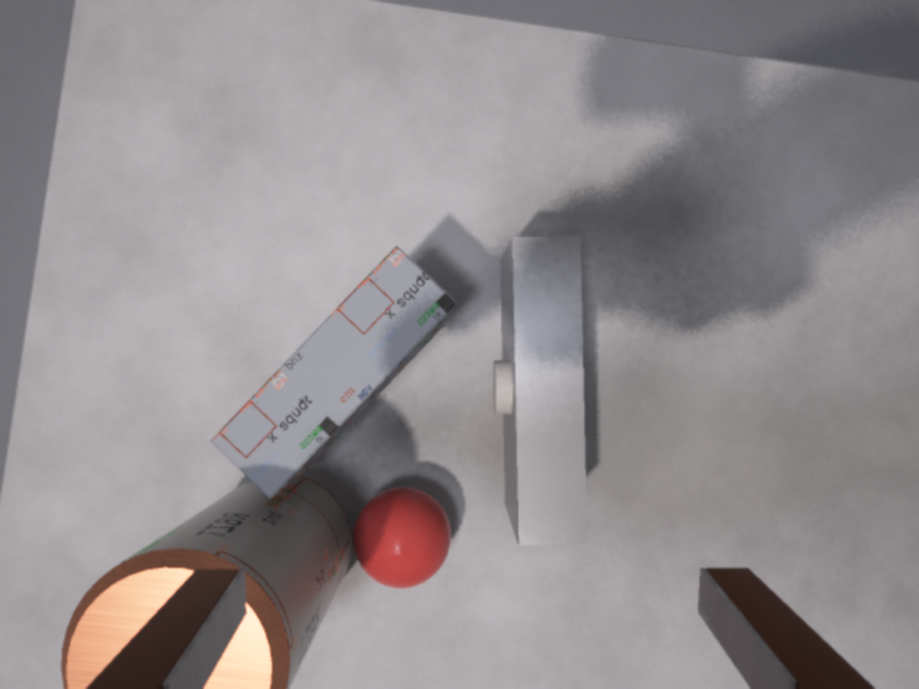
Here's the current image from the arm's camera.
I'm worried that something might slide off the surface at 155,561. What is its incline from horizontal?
44 deg
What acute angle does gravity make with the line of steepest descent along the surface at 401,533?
70 deg
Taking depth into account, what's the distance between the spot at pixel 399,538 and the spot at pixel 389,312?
0.10 meters
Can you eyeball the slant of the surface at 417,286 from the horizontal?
0 deg
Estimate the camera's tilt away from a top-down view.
1 deg
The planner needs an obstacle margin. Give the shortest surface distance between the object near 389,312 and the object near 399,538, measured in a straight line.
0.03 meters
